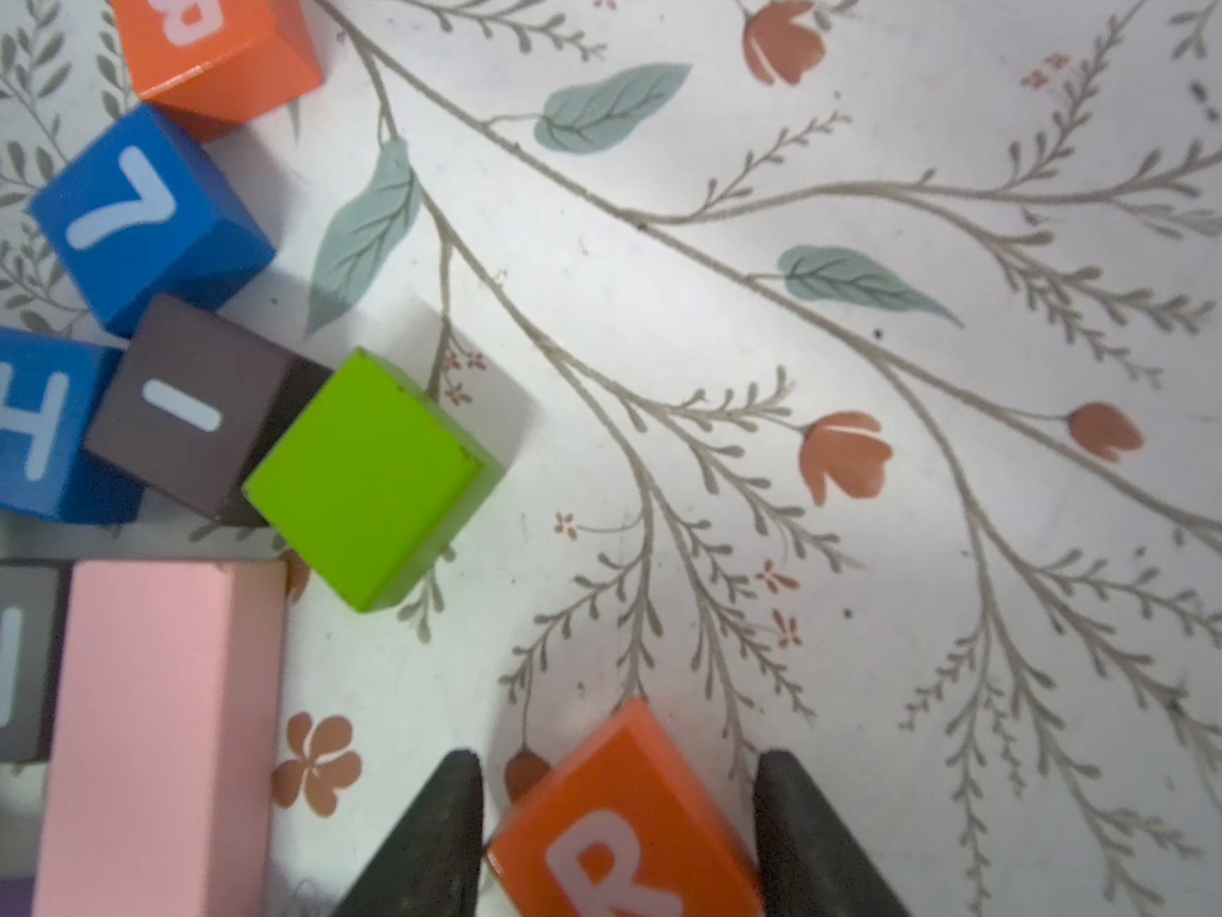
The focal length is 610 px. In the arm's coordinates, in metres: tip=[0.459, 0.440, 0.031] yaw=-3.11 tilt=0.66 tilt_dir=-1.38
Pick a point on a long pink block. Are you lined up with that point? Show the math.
Long pink block: at (149, 894)
Spot straight below the gripper: (620, 794)
Gap right in the picture ~ -0.071 m
Gap up in the picture ~ -0.014 m
Picture right, in the arm's axes = (cos(yaw), sin(yaw)) = (cos(-3.11), sin(-3.11)) = (-1.000, -0.032)
Picture up, in the arm's axes = (-sin(yaw), cos(yaw)) = (0.032, -1.000)
Move = gap right * picture right + gap up * picture up = -0.071 * (-1.000, -0.032) + (-0.014) * (0.032, -1.000) = (0.071, 0.016) m
Target = tip + move = (0.459, 0.440) + (0.071, 0.016) = (0.530, 0.456) m
Distance to move = sqrt(0.071**2 + 0.016**2) = 0.073 m
Lined up (within 0.02 m)? 0.073 >= 0.02, so no
